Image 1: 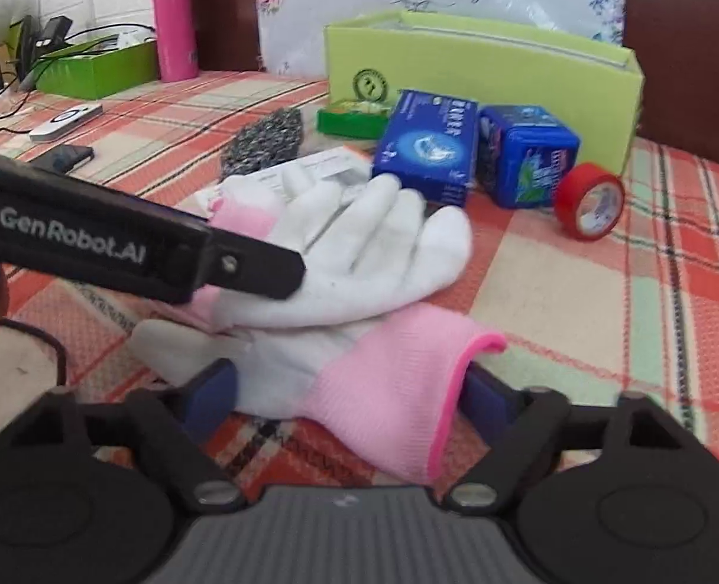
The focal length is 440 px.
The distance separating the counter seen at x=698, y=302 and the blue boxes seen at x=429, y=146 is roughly 18 cm.
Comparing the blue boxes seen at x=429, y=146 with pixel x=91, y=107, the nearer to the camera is the blue boxes seen at x=429, y=146.
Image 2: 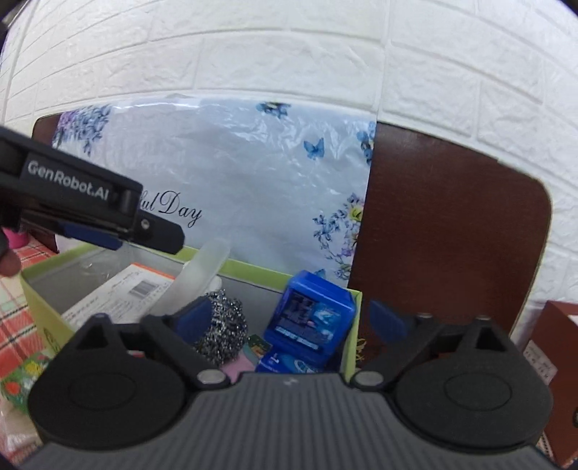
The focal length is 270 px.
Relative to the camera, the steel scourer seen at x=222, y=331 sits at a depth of 17 cm.
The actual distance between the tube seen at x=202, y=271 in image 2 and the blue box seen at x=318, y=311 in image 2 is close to 11 cm.
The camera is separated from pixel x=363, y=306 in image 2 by 24 cm.
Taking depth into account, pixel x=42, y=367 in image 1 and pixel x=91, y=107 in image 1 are 42 cm apart.
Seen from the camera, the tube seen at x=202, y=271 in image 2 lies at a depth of 23 cm.
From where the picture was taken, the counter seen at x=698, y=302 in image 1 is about 20 cm away.
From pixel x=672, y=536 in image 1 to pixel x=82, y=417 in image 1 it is 10 cm.
